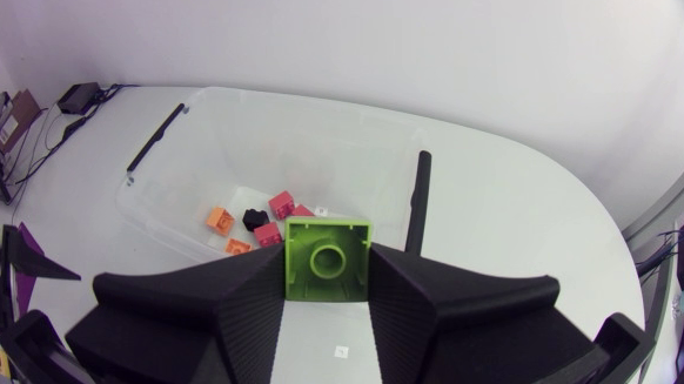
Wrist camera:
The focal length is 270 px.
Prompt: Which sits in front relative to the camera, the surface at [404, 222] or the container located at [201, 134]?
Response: the surface at [404, 222]

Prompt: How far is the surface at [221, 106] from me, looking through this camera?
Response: 296 mm

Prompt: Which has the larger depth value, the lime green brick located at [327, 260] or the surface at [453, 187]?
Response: the surface at [453, 187]

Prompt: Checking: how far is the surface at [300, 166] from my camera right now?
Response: 341 mm

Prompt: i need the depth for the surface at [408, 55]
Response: 441 mm

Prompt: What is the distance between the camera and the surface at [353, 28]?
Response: 418 mm

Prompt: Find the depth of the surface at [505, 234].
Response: 385 mm

